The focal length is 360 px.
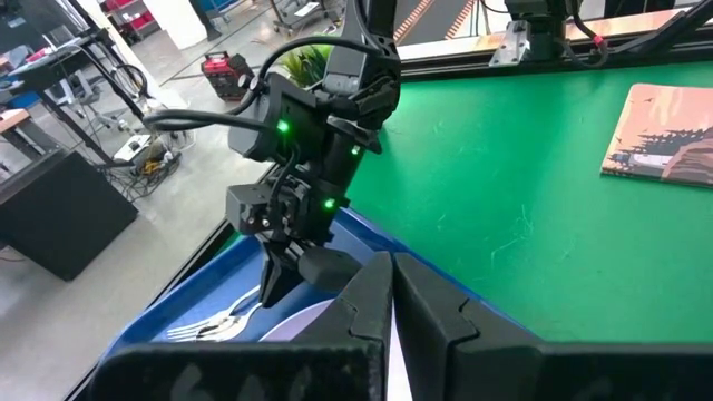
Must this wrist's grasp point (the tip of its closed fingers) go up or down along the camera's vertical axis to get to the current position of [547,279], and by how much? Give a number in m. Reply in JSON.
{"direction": "down", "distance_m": 0.055}

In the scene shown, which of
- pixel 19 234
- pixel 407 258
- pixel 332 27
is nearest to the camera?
pixel 407 258

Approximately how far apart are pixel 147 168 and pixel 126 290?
4.729 ft

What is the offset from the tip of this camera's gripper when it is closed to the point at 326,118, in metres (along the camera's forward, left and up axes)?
(0.236, 0.041, 0.100)

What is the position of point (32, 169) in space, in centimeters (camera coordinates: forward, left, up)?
(237.3, 217.2, 22.3)

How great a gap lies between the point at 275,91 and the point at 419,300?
0.276 metres

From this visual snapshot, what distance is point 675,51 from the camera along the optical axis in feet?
1.636

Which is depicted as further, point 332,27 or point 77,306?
point 332,27

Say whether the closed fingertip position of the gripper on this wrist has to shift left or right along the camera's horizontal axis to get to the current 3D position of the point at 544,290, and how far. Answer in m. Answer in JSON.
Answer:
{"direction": "right", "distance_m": 0.167}

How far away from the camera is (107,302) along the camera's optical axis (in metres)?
2.098

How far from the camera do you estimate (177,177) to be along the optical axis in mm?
3012

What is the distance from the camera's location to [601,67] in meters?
0.552

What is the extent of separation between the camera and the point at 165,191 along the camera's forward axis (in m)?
2.897

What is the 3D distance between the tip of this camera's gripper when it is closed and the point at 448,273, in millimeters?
280

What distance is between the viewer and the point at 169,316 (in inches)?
18.37

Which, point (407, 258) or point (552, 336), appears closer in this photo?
point (407, 258)

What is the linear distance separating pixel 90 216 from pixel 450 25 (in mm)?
3206

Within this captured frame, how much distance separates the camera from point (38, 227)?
2.232 metres

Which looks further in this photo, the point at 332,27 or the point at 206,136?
the point at 332,27

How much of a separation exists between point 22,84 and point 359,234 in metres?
3.755

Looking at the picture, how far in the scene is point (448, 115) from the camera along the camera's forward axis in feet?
2.015

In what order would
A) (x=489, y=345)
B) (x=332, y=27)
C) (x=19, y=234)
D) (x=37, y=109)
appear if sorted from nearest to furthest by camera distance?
(x=489, y=345), (x=19, y=234), (x=37, y=109), (x=332, y=27)

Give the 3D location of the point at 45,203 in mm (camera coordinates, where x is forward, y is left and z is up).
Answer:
(2256, 1988, 1)

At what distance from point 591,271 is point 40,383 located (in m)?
2.513

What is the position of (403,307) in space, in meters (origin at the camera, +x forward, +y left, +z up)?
(0.087, -0.011, -0.025)

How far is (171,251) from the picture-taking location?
2256mm

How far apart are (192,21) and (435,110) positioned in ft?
20.151
